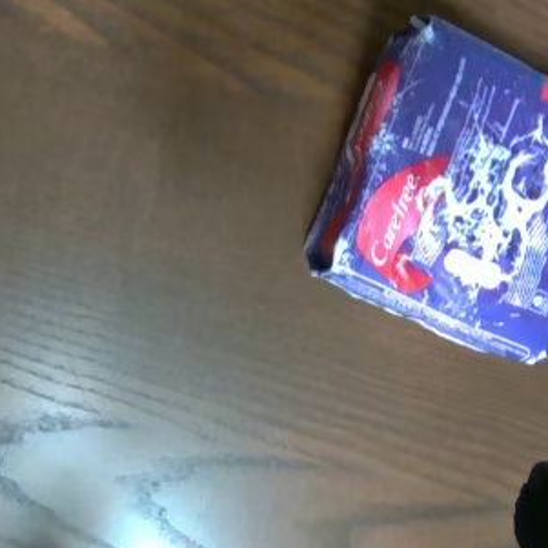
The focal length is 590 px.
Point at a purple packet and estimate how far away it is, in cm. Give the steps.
Pixel: (450, 237)
Edge pixels: (417, 320), (520, 63)
Apparent size = √((520 - 417)² + (320 - 63)²) = 277 px
Actual size ≈ 12.3 cm
Distance = focal length × actual size / apparent size = 590 × 12.3 / 277 = 26.2 cm
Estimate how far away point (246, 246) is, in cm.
30.9
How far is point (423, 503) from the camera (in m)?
0.337
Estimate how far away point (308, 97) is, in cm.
30.4
